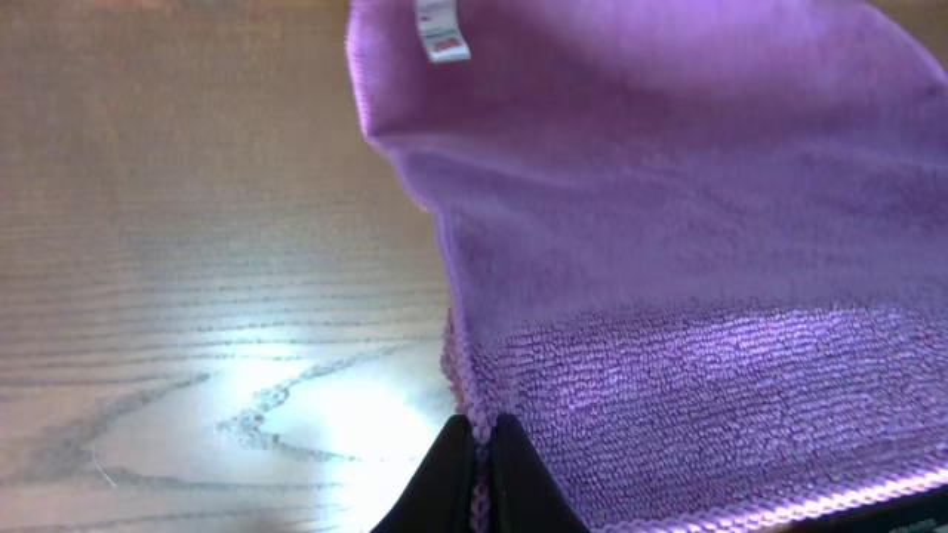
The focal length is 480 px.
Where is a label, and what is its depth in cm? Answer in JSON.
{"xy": [436, 24], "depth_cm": 23.9}
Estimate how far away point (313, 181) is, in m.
0.249
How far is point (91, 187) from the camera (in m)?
0.227
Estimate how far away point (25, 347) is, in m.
0.233
